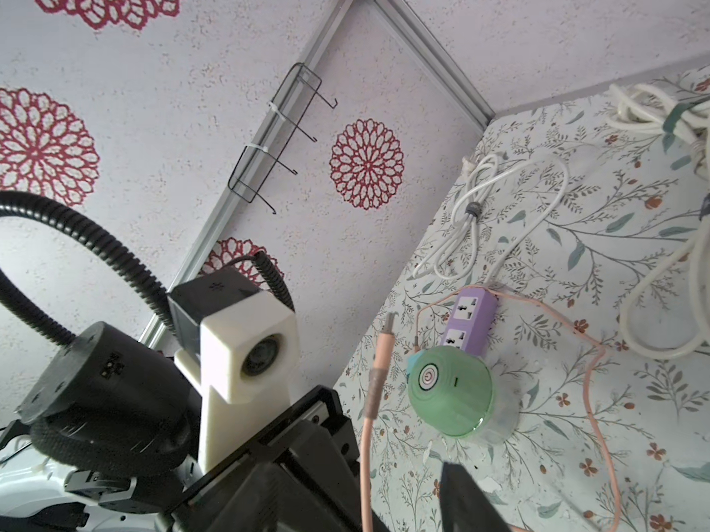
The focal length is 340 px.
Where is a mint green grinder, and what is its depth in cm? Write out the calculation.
Position in the image: (458, 400)
Endpoints: (409, 371), (517, 422)
Span in the image = sqrt((517 - 409)^2 + (422 - 371)^2) = 119 px
Physical span ≈ 12.9 cm
Distance = focal length * physical span / span in the image = 340 * 12.9 / 119 = 36.9 cm
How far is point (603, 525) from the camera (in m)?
0.285
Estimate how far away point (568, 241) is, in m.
0.435
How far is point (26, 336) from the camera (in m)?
0.581
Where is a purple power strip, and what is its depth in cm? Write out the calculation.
Position in the image: (474, 308)
Endpoints: (451, 313), (490, 325)
Span in the image = sqrt((490 - 451)^2 + (325 - 313)^2) = 41 px
Physical span ≈ 5.6 cm
Distance = focal length * physical span / span in the image = 340 * 5.6 / 41 = 46.4 cm
